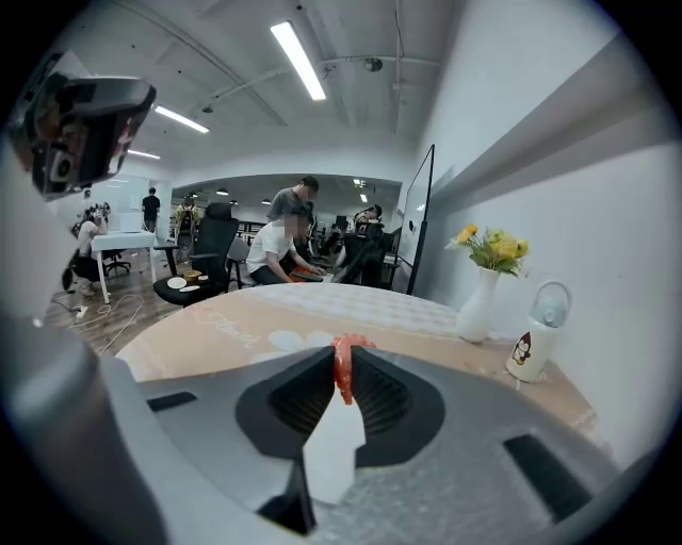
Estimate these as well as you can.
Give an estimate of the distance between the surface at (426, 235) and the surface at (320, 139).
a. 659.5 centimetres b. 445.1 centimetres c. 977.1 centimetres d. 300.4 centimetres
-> d
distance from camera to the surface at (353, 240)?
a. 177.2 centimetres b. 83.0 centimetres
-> a
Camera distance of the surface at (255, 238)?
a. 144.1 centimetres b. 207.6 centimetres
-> a
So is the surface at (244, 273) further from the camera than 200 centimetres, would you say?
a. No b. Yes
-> a
